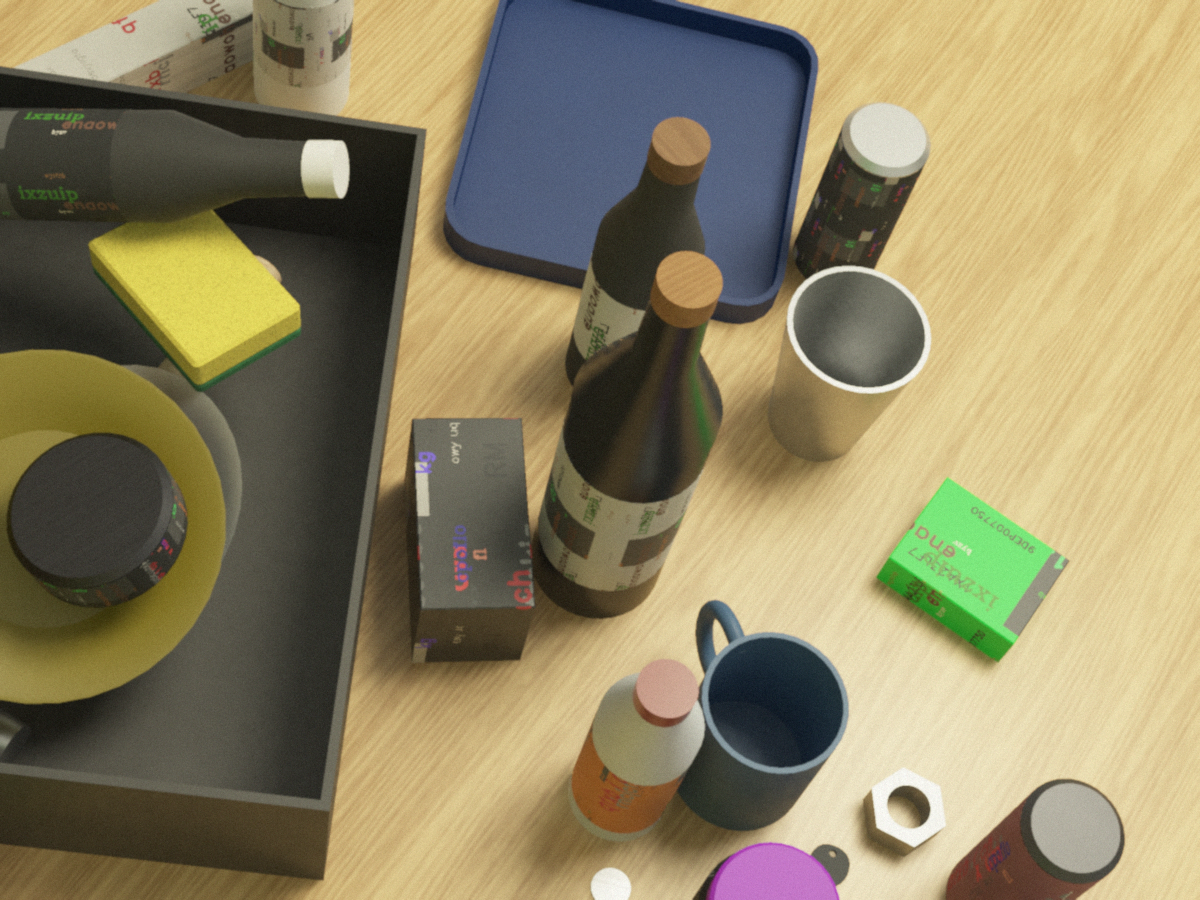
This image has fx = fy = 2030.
### Out of the tray at column 599, row 119 and the can at column 97, row 520, which is closer in?
can

### Which object has the greater depth, the spot at pixel column 133, row 797 or the spot at pixel column 1126, row 467?
spot at pixel column 1126, row 467

### distance from camera to the sponge at column 196, row 294? Report lengths in m. Leave out the unit.
1.083

### Estimate how far from the lens the spot at pixel column 132, row 635 is. Report lengths in m. Leave out the unit.
1.045

### Give me the direct distance from the coin at column 610, row 885 to the can at column 97, row 520. Report lengths in m. Leave out the unit.
0.330

